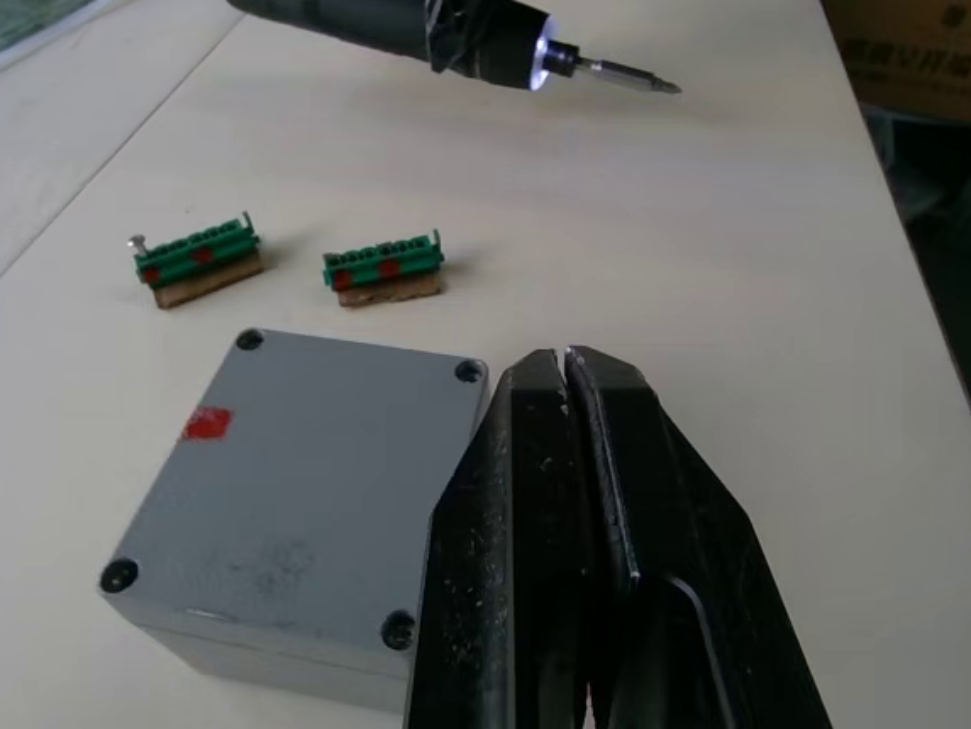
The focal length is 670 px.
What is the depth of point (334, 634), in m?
0.134
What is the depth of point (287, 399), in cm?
17.3
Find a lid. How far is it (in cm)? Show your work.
Location: (300, 467)
Opposite edges: (247, 647), (335, 339)
Apparent size = sqrt((335 - 247)^2 + (647 - 339)^2) = 320 px
True size ≈ 7.9 cm
Distance = focal length * true size / apparent size = 670 * 7.9 / 320 = 16.5 cm
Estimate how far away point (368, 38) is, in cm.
32.6
